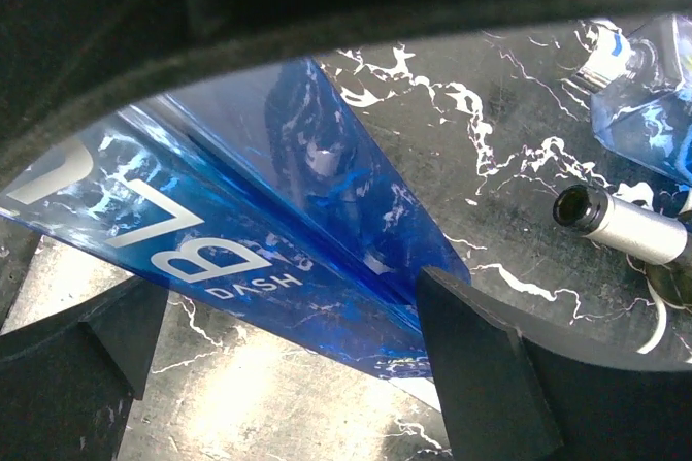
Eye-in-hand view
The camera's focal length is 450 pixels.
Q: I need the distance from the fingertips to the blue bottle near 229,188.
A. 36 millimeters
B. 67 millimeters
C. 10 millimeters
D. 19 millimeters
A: B
